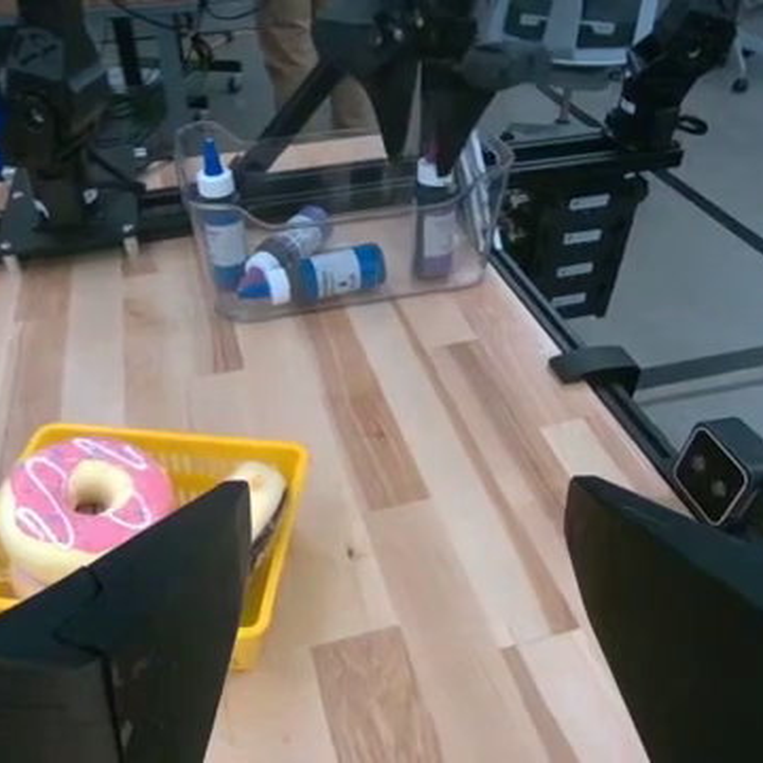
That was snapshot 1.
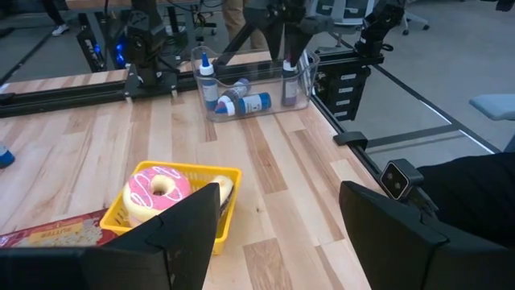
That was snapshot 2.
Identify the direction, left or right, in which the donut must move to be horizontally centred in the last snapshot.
Right.

